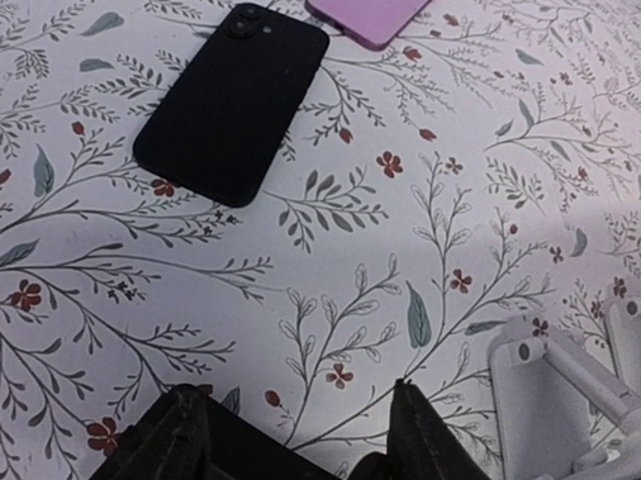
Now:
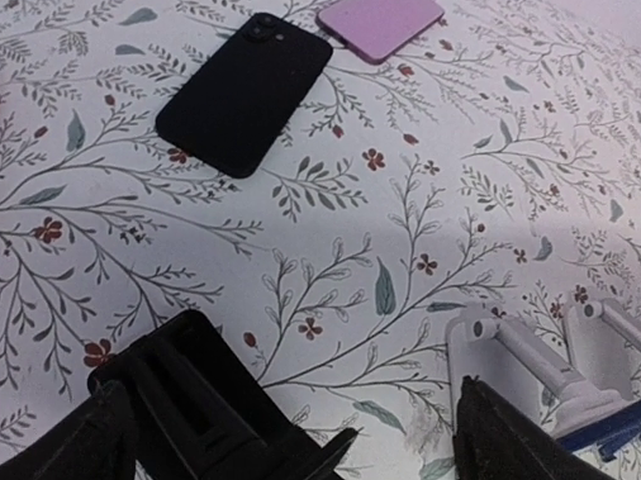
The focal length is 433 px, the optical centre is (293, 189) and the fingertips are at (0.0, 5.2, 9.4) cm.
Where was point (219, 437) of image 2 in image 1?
out of view
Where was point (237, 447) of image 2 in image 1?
out of view
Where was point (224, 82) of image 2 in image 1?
[209, 92]
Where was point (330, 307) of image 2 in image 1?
[359, 347]
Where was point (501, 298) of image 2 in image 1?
[540, 306]
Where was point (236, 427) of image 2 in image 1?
out of view
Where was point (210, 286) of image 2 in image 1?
[220, 343]
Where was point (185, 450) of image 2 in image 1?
out of view
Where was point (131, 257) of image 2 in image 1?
[123, 318]
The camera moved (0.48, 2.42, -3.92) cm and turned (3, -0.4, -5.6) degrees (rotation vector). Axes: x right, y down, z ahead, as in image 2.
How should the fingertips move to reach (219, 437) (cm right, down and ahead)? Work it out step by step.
In image 1: out of view, so can't triangulate
Estimated depth ≈ 12.5 cm
Right of the camera ≈ -2.4 cm
Down from the camera ≈ 8.1 cm
From the fingertips = (right, down, depth) - fingertips = (-2.4, 8.1, 12.5) - (0.0, 5.2, 9.4) = (-2.4, 2.9, 3.1) cm
Between the fingers? no
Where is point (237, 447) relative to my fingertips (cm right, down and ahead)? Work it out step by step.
In image 1: out of view, so can't triangulate
Estimated depth ≈ 12.1 cm
Right of the camera ≈ -1.8 cm
Down from the camera ≈ 8.3 cm
From the fingertips = (right, down, depth) - fingertips = (-1.8, 8.3, 12.1) - (0.0, 5.2, 9.4) = (-1.8, 3.1, 2.7) cm
Between the fingers? no
